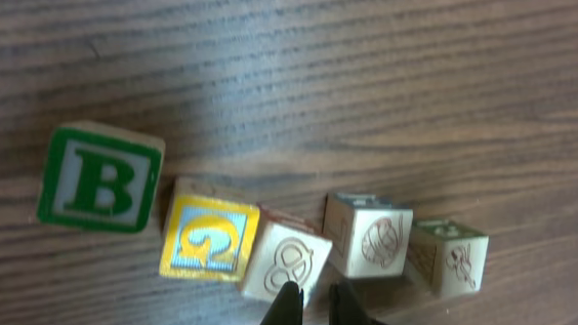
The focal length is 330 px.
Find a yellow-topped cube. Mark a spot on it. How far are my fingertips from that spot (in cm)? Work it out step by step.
Where the fingertips would meet: pixel (308, 298), depth ≈ 9.5 cm
Yellow-topped cube: pixel (211, 225), depth ≈ 11.5 cm
Ahead = object depth - fingertip depth = 11.5 - 9.5 = 2.0 cm
Right of the fingertips ≈ -3.4 cm
Down from the fingertips ≈ -1.8 cm
Straight-line distance = sqrt(ahead^2 + right^2 + down^2) = sqrt(2.0^2 + (-3.4)^2 + (-1.8)^2) = 4.3 cm
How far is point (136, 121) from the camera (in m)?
0.127
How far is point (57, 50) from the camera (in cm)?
11.4
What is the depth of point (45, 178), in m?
0.095
